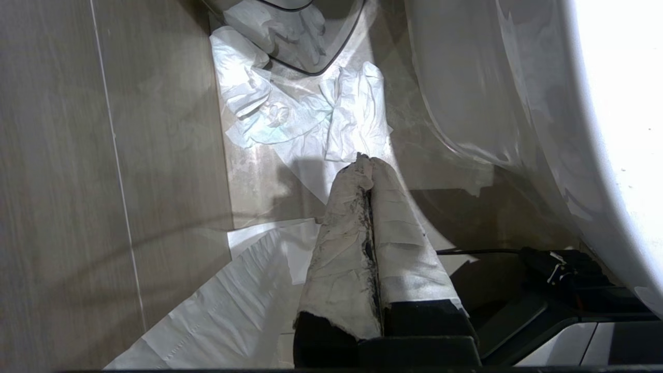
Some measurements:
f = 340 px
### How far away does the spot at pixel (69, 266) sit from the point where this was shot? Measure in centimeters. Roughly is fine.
Approximately 24 cm.

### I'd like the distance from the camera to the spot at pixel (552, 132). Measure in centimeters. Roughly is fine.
Approximately 19 cm.

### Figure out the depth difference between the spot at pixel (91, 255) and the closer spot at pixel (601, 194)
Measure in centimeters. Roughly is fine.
Approximately 10 cm.

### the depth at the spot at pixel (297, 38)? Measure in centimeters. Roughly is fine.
Approximately 51 cm.

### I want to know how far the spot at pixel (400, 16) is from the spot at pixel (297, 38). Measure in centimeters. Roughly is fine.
Approximately 17 cm.

